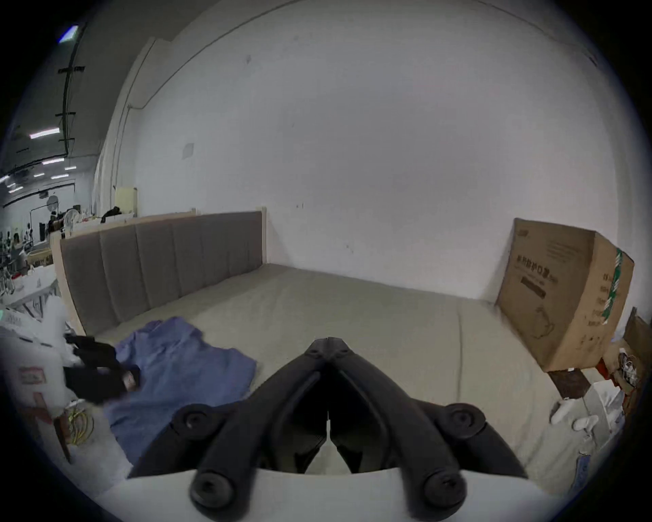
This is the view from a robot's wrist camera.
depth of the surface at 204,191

145.7 cm.

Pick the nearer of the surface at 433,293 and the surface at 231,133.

The surface at 433,293.

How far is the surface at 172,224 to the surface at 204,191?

105.5 cm.

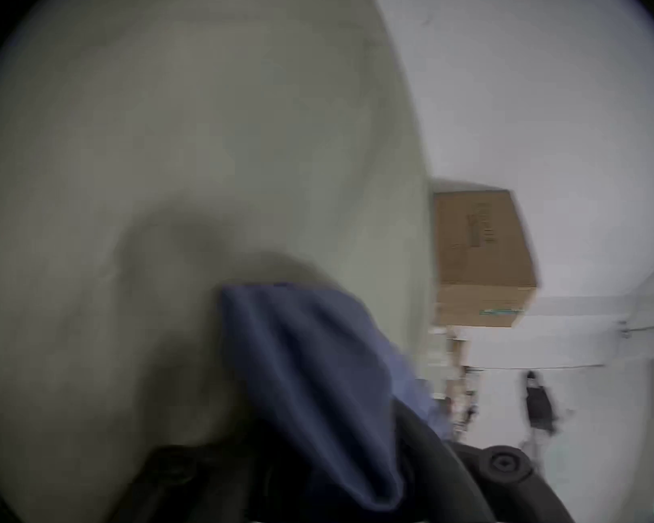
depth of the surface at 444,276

92.7 cm.

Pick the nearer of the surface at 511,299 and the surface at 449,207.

The surface at 511,299.

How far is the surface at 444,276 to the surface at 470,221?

36.6 cm.

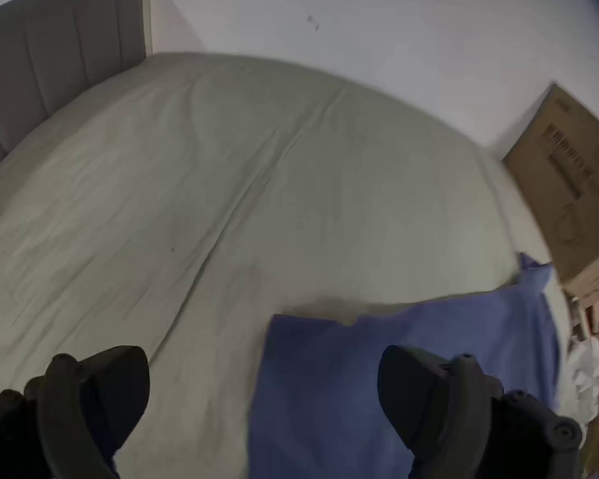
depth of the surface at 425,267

25.9 cm.

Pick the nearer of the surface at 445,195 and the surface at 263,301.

The surface at 263,301.

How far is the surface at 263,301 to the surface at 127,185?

20.8 cm.

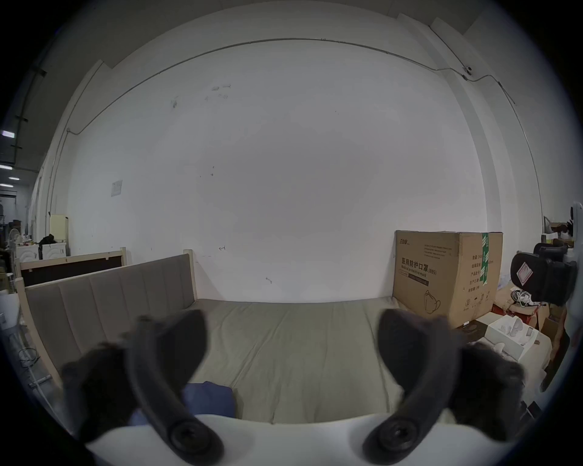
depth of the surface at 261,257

116.7 cm.

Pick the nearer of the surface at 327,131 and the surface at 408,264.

The surface at 408,264.

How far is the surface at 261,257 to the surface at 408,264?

100.0 cm.

